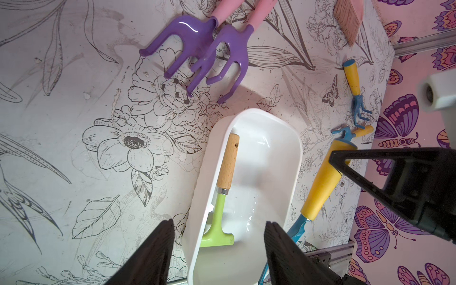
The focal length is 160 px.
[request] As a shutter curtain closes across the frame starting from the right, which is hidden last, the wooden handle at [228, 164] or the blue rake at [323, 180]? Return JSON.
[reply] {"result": "the wooden handle"}
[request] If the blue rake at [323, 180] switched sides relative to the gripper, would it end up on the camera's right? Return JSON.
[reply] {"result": "no"}
